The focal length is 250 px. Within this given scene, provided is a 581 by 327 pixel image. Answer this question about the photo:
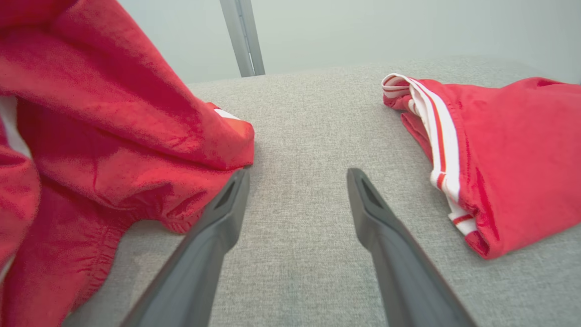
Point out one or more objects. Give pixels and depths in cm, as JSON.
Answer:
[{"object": "held garment", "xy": [95, 117], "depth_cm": 11.5}]

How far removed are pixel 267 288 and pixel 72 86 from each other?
0.14 metres

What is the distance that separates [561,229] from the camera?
0.14 m

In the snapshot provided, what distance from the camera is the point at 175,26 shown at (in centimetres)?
63.0

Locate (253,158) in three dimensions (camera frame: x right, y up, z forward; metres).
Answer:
(-0.034, 0.005, 0.226)

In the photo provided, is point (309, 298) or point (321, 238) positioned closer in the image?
point (309, 298)

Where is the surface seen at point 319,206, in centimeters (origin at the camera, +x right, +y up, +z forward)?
(2.1, -3.1, 18.2)

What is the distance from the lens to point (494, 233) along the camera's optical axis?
0.442 ft

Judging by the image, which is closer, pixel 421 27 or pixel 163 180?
pixel 163 180

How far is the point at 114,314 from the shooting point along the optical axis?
14.7 cm

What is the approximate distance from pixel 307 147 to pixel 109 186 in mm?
153

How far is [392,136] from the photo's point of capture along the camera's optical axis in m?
0.23

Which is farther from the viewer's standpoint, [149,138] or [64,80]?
[149,138]

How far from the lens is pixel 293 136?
9.61 inches

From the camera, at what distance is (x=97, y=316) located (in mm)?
147

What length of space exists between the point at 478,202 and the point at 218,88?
1.109ft

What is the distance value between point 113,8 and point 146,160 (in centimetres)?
7.7

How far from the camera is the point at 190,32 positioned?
2.102 ft
